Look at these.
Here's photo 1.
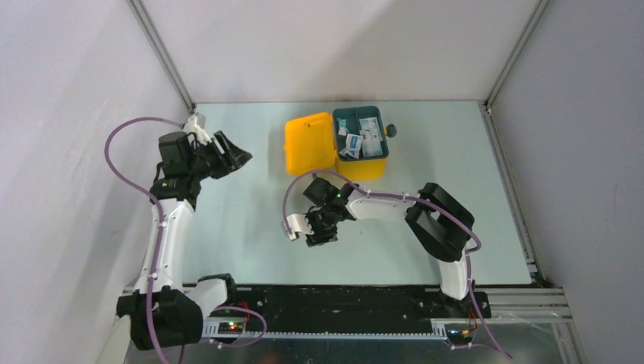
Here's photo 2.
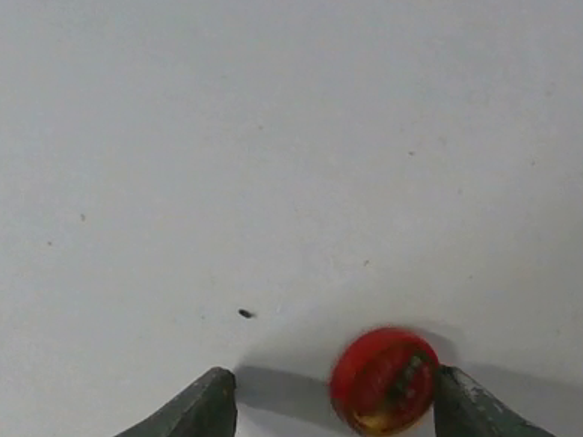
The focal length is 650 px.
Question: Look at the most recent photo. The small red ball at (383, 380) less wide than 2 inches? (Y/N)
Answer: Y.

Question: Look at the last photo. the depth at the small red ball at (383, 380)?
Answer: Looking through the camera, the small red ball at (383, 380) is about 5.9 inches away.

